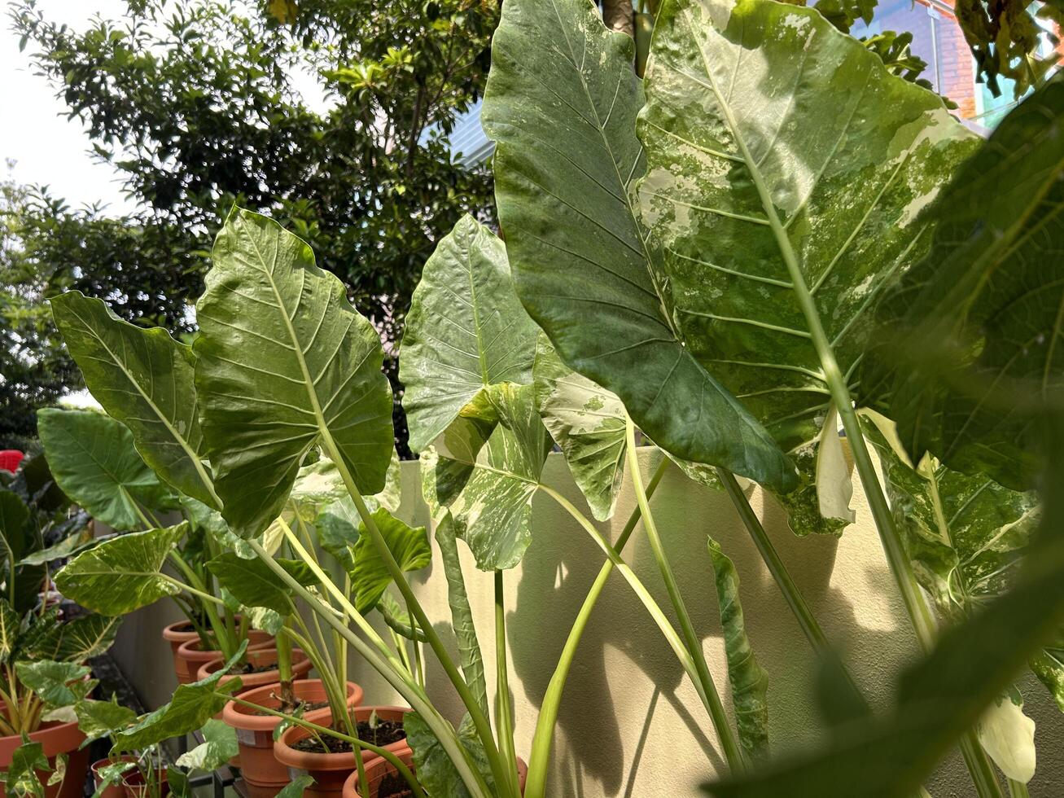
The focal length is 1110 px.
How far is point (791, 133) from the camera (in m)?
1.347
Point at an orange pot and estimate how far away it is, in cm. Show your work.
Position in the image: (263, 676)
Edge pixels: (196, 675), (312, 663)
Apparent size = √((312 − 196)² + (675 − 663)²) = 117 px
Physical size ≈ 31.3 cm
Depth = focal length × physical size ÷ apparent size = 1110 × 31.3 ÷ 117 = 296.9 cm
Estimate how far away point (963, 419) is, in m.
1.199
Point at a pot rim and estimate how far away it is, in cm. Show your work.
Position in the image: (270, 721)
Edge pixels: (221, 716), (363, 690)
Apparent size = √((363 − 221)² + (716 − 690)²) = 144 px
Physical size ≈ 31.9 cm
Depth = focal length × physical size ÷ apparent size = 1110 × 31.9 ÷ 144 = 245.9 cm
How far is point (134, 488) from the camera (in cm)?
271.2
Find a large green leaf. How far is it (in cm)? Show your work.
Position in the image: (283, 371)
Edge pixels: (257, 215), (280, 512)
Apparent size = √((280 − 257)² + (512 − 215)²) = 298 px
Physical size ≈ 45.8 cm
Depth = focal length × physical size ÷ apparent size = 1110 × 45.8 ÷ 298 = 170.6 cm
